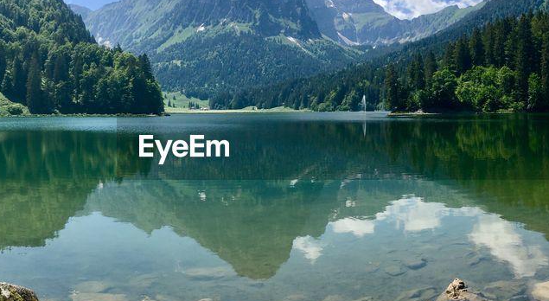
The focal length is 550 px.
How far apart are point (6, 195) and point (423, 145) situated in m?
44.0

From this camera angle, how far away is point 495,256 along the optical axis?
17750mm

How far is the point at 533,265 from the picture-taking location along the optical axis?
1671 centimetres

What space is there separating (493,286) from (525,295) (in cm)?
92

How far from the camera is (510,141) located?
64764mm

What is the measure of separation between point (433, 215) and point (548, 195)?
335 inches

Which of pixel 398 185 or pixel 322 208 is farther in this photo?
pixel 398 185

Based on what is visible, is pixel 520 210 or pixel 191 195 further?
pixel 191 195

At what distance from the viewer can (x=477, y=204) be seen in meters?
26.4

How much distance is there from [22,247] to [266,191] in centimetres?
1489

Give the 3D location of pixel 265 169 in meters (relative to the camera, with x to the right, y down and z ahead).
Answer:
(-0.65, 1.51, 42.81)

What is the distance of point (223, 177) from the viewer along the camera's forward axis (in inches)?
1506

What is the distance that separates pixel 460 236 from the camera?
20362 mm

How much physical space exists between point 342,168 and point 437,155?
40.9 feet

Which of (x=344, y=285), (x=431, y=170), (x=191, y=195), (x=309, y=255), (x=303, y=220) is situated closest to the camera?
(x=344, y=285)

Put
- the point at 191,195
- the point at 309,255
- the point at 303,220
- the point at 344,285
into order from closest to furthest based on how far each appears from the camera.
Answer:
1. the point at 344,285
2. the point at 309,255
3. the point at 303,220
4. the point at 191,195

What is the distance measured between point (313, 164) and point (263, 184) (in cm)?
1214

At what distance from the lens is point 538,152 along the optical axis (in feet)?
167

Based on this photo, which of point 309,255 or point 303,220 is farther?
point 303,220

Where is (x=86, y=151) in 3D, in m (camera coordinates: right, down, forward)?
(-20.96, 0.16, 62.24)

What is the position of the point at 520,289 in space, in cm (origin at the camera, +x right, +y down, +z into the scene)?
(662, 373, 1479)

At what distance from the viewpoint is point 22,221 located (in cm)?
2438

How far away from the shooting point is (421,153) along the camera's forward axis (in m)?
52.9
